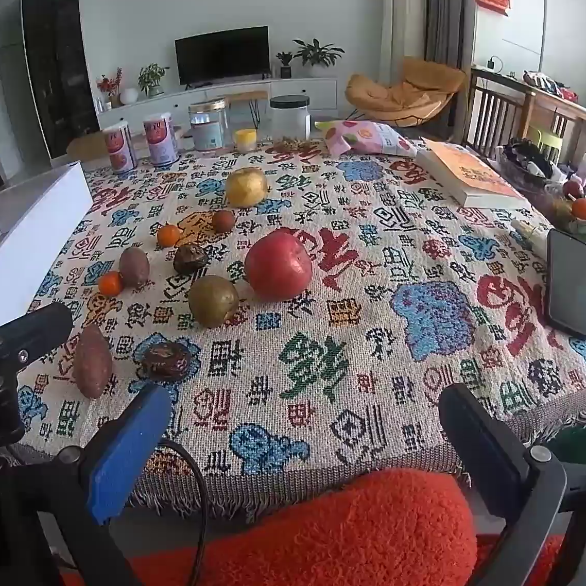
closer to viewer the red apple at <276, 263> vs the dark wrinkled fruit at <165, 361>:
The dark wrinkled fruit
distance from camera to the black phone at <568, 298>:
291mm
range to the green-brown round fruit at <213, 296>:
279mm
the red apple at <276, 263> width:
63mm
